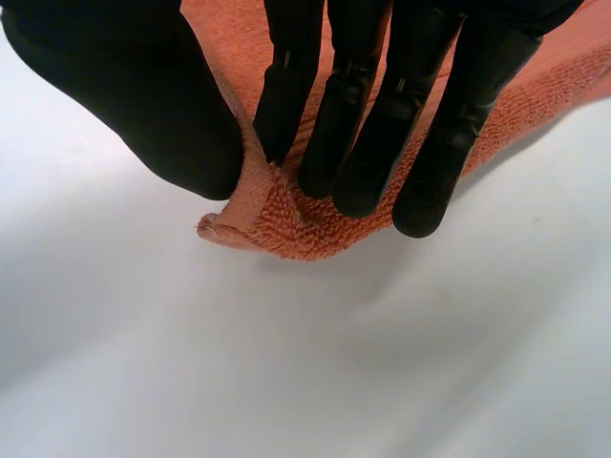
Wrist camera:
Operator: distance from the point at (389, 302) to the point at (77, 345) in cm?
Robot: 14.5
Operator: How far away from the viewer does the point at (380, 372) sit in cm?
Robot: 16.5
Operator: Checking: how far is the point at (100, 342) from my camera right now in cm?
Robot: 17.1
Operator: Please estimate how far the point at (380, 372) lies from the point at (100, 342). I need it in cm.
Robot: 12.7
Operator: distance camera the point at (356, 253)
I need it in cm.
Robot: 18.9
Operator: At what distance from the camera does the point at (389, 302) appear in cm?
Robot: 17.8
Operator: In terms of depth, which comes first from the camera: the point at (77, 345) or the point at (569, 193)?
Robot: point at (77, 345)
